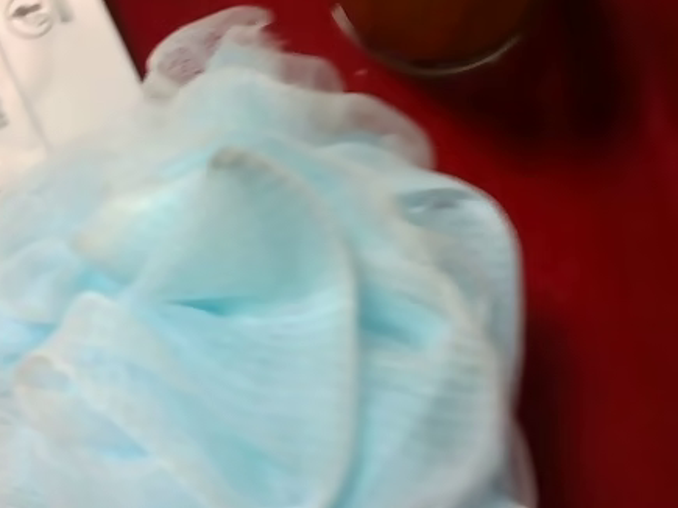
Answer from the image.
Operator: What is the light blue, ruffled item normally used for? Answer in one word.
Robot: Washing
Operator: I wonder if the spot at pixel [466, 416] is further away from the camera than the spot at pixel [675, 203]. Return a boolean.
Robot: false
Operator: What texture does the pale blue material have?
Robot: It is a fine, sheer mesh gathered into soft ruffled folds.
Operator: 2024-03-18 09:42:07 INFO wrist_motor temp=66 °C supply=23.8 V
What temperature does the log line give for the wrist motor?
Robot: The log gives a wrist motor temperature of 66 °C.
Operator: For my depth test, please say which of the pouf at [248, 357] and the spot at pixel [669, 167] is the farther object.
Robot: the spot at pixel [669, 167]
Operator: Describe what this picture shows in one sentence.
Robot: A blurry close-up shows a light blue mesh bath pouf on a red surface, with part of a white item at the upper left and part of a round, brownish object at the top.
